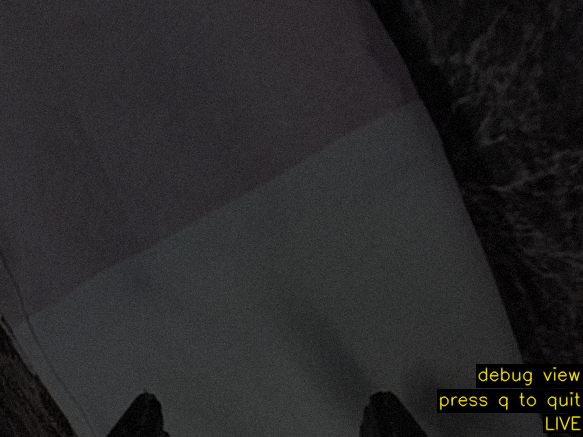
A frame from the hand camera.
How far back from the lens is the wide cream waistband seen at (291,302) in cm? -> Depth: 11.1 cm.
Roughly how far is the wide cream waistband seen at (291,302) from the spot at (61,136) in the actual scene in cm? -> roughly 8.1 cm
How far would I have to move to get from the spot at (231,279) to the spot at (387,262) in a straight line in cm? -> Estimated: 3.7 cm.
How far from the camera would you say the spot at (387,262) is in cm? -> 9.9 cm or so.
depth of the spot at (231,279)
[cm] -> The depth is 11.7 cm.
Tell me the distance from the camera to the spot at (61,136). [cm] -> The camera is 13.5 cm from the spot at (61,136).
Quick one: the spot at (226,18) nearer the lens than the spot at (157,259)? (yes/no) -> Yes
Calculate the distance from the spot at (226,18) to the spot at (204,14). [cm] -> Close to 0.6 cm.
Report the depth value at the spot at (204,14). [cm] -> Roughly 10.5 cm.
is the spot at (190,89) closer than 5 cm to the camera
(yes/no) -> No
